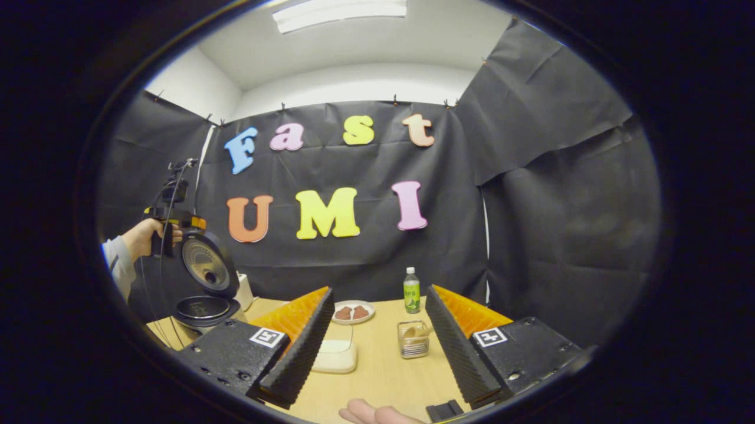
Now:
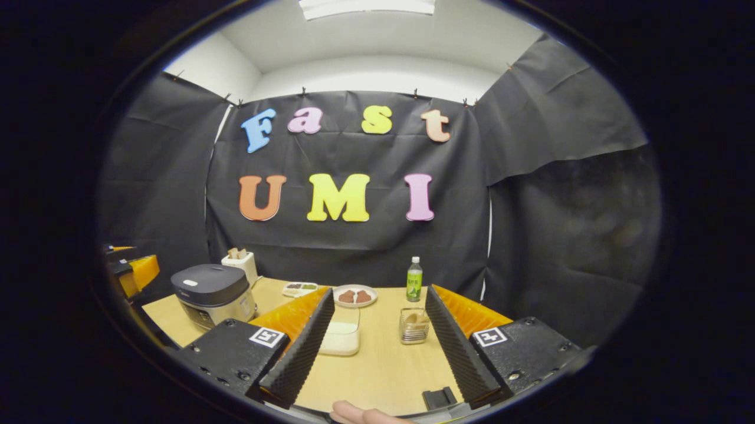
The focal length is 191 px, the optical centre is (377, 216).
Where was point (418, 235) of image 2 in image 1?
[413, 244]
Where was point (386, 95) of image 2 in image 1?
[365, 104]
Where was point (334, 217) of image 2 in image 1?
[324, 233]
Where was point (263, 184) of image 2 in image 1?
[251, 205]
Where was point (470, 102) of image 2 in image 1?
[451, 103]
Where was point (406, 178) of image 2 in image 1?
[393, 187]
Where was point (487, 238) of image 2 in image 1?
[485, 240]
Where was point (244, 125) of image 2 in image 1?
[227, 145]
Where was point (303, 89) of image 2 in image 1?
[283, 105]
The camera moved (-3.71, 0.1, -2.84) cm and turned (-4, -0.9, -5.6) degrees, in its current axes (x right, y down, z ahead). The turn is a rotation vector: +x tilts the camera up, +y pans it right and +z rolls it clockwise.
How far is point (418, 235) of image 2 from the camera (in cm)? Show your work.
Match in image 1: (413, 244)
Lens distortion: small
Corrected for the turn = (413, 244) rotated by (4, 0.9, 5.6) degrees = (414, 234)
Disparity in x = 414 - 418 = -4 px, too small to triangulate
Depth by eye ≈ 106.6 cm
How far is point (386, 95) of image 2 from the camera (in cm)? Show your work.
Match in image 1: (365, 104)
Lens distortion: too large to triangulate
Depth by eye ≈ 106.5 cm
